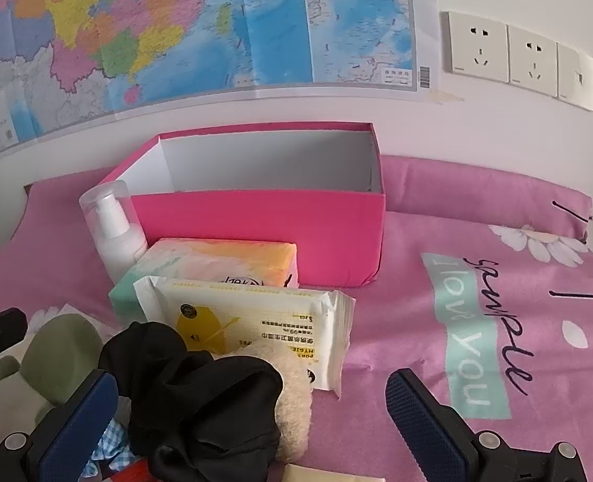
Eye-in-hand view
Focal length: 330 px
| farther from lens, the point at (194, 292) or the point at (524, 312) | the point at (524, 312) |
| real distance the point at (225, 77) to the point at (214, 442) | 429 millimetres |
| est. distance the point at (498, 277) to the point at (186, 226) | 302 millimetres |
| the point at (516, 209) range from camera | 392 millimetres |
